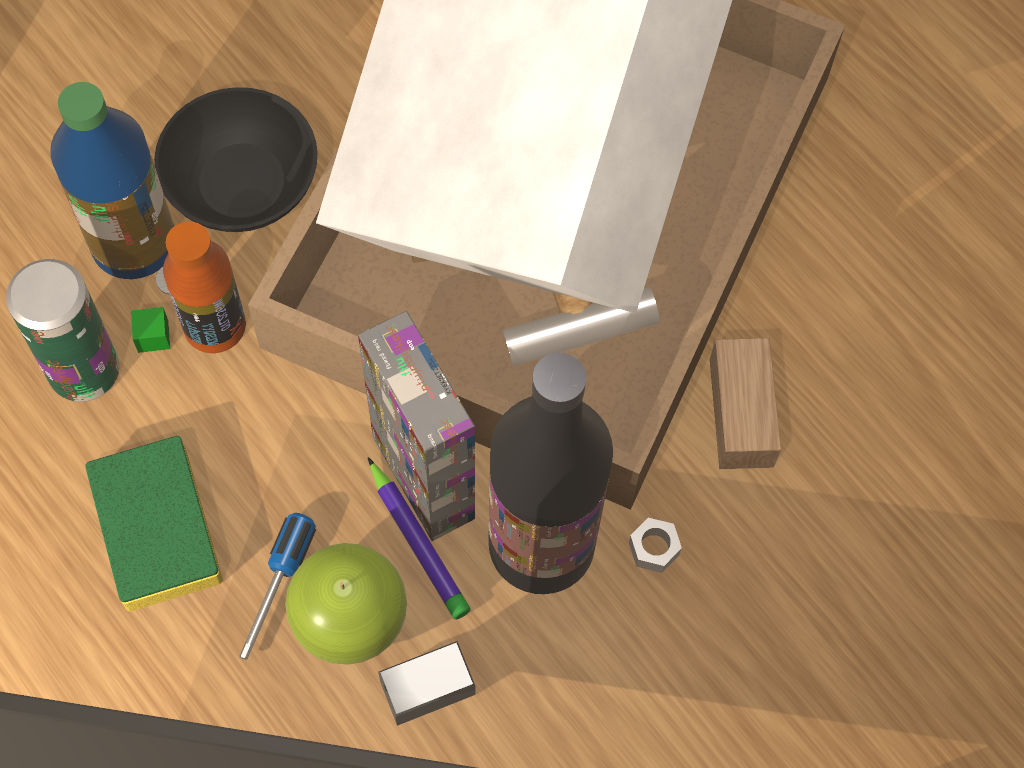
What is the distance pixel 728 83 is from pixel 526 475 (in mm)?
484

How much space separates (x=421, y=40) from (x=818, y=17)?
32.8cm

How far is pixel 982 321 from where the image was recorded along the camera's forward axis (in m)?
1.37

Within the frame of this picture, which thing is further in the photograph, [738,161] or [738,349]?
[738,161]

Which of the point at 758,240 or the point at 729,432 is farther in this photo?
the point at 758,240

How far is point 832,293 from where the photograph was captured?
137.5 centimetres

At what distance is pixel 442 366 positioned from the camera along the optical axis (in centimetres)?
134.2

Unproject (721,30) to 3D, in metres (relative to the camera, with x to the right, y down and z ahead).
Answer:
(0.136, -0.229, 1.178)

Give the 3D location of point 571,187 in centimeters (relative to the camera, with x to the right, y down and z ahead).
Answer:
(3.7, -12.2, 113.1)

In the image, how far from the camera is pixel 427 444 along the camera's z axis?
112.6 cm

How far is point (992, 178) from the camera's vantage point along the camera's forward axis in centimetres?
141.6

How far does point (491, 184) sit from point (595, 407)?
226 millimetres

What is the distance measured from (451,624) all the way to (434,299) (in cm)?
25.0

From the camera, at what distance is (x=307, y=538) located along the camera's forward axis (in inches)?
50.20

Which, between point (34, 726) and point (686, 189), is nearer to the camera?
point (34, 726)

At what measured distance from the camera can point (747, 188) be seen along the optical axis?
140.5 cm

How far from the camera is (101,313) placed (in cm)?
135.7
